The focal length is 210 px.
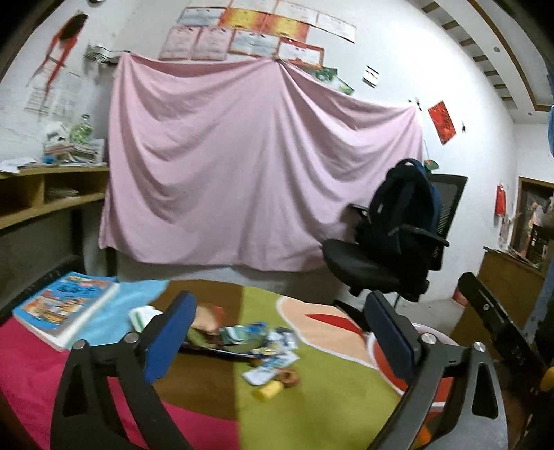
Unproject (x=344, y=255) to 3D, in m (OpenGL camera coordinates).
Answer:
(0.279, -0.094, -0.859)

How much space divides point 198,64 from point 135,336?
4.040 feet

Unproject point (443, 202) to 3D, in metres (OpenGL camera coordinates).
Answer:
(0.721, 0.135, -0.717)

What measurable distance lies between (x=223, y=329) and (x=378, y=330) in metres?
0.212

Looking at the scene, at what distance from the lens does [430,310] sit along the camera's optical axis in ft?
4.748

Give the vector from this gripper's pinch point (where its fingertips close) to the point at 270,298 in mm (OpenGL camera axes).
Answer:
(-14, -87, -252)

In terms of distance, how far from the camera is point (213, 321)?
0.237m

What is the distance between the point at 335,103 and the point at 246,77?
1.657 ft

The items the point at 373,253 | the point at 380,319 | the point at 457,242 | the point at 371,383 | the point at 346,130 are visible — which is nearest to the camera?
the point at 380,319

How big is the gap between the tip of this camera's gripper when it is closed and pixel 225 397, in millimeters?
148

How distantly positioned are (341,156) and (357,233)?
0.433 m

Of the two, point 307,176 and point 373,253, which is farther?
point 307,176

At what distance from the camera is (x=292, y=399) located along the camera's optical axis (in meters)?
0.175

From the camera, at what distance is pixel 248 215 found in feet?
3.514

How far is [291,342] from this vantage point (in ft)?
0.812

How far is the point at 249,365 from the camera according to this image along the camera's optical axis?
22.8cm

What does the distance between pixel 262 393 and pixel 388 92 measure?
5.241 ft

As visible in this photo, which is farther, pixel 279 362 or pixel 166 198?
pixel 166 198

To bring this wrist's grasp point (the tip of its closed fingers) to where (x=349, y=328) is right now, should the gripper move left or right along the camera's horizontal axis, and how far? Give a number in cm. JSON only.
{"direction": "right", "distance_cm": 12.9}

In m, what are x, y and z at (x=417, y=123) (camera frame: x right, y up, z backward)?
(0.952, 0.758, -1.080)

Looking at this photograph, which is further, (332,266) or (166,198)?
(166,198)

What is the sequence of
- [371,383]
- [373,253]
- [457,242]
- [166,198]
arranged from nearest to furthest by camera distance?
1. [371,383]
2. [373,253]
3. [166,198]
4. [457,242]

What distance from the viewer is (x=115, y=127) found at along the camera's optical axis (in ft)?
2.356

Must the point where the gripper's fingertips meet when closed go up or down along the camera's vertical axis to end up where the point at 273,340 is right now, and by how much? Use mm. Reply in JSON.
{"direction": "down", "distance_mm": 100}

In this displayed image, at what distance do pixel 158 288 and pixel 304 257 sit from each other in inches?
35.61

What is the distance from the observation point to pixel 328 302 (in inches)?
51.72

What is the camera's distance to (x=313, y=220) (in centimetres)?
112.3
